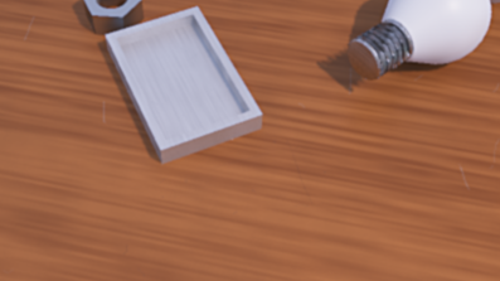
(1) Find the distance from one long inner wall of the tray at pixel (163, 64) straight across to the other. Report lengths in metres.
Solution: 0.05
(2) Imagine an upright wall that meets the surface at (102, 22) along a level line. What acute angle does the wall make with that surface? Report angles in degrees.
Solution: 2
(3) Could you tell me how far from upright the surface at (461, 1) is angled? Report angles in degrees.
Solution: 57
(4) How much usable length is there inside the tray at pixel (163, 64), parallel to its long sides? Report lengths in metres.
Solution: 0.08
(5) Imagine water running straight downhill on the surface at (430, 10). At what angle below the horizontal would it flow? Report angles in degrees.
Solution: 36
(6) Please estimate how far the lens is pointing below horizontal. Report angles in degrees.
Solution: 54
